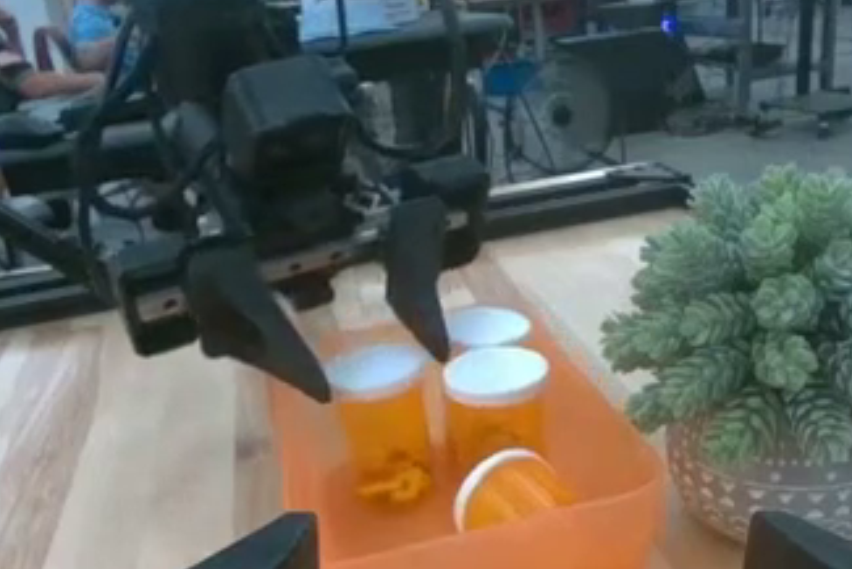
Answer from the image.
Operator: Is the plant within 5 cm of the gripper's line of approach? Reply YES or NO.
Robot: NO.
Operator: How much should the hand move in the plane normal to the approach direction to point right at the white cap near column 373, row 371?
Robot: Left 4.6 cm; down 6.5 cm.
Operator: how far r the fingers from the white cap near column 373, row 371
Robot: Roughly 27.4 cm.
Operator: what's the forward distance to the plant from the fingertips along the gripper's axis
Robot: Roughly 18.7 cm.
